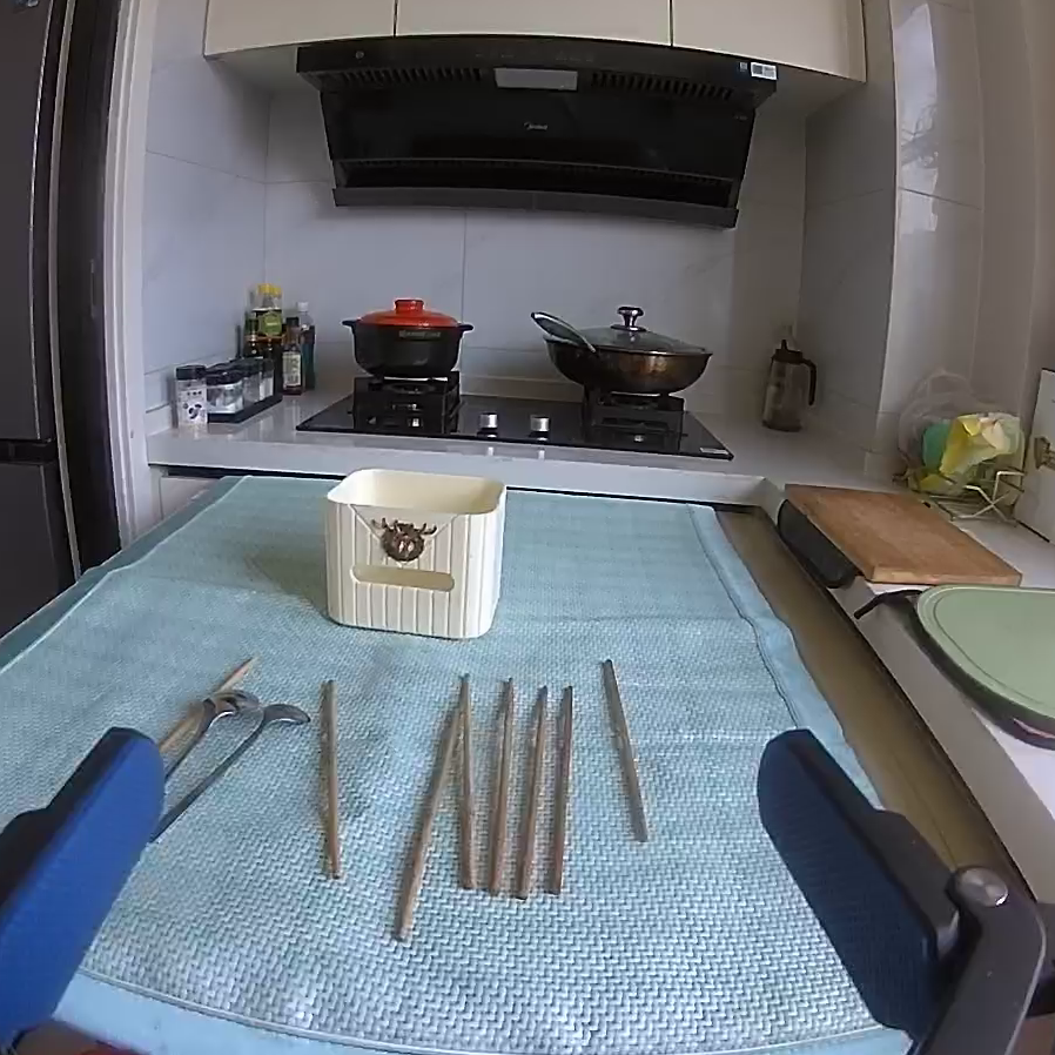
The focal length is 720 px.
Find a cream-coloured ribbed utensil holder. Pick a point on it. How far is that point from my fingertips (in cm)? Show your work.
Where the fingertips would meet: at (463, 716), depth ≈ 12.9 cm
Cream-coloured ribbed utensil holder: at (412, 545), depth ≈ 66.1 cm
Forward = object depth - fingertip depth = 66.1 - 12.9 = 53.2 cm
Right of the fingertips ≈ -4.2 cm
Down from the fingertips ≈ -1.1 cm
Straight-line distance = √(forward² + right² + down²) = √(53.2² + (-4.2)² + (-1.1)²) = 53.4 cm
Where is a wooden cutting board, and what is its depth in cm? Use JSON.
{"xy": [889, 535], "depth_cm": 75.9}
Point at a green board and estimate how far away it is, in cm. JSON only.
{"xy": [1033, 672], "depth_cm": 45.7}
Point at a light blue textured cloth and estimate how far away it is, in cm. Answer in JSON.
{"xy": [680, 990], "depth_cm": 30.7}
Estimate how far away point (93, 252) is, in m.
1.022
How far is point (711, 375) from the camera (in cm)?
159.2
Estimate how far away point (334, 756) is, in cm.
49.6
